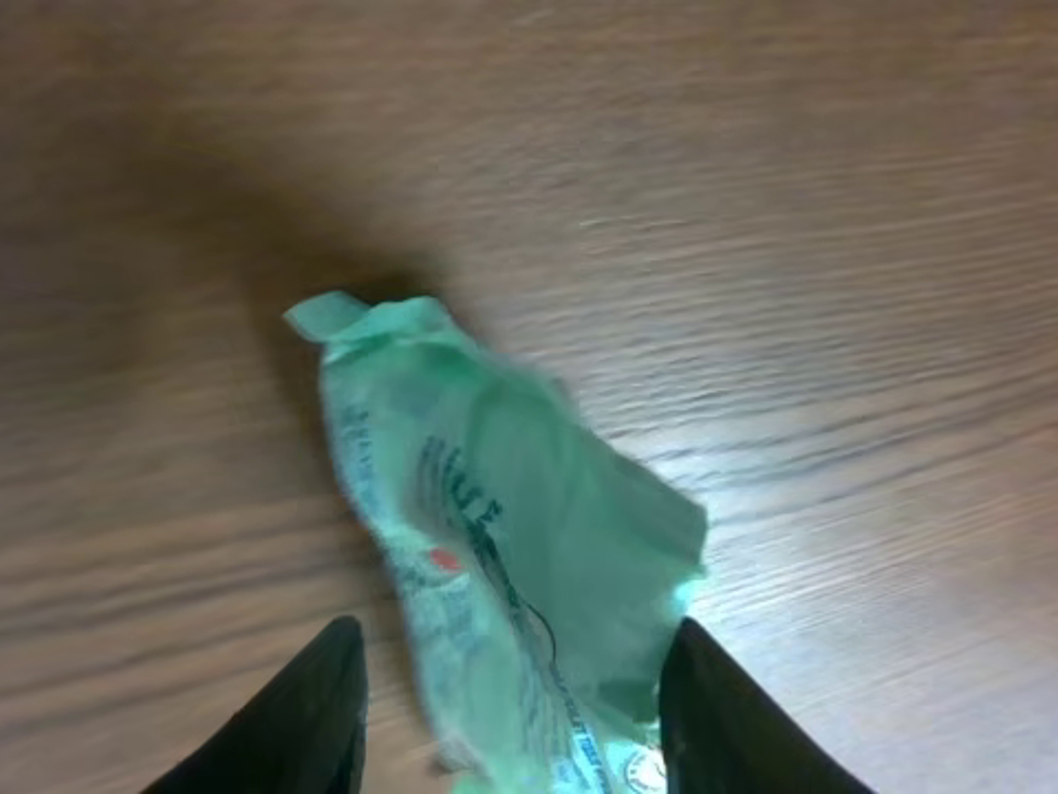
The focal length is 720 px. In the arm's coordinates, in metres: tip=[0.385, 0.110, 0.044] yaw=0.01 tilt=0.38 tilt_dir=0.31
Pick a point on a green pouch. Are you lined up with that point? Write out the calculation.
Green pouch: at (541, 541)
Going straight down, the gripper lands at: (501, 657)
Error right in the image ≈ 0.008 m
Error up in the image ≈ 0.014 m
Image right, in the arm's axes = (cos(yaw), sin(yaw)) = (cos(0.01), sin(0.01)) = (1.000, 0.010)
Image up, in the arm's axes = (-sin(yaw), cos(yaw)) = (-0.010, 1.000)
Move = error right × image right + error up × image up = 0.008 × (1.000, 0.010) + 0.014 × (-0.010, 1.000) = (0.008, 0.014) m
Target = tip + move = (0.385, 0.110) + (0.008, 0.014) = (0.393, 0.124) m
Distance to move = √(0.008² + 0.014²) = 0.016 m
Lined up (within 0.02 m)? 0.016 < 0.02, so yes
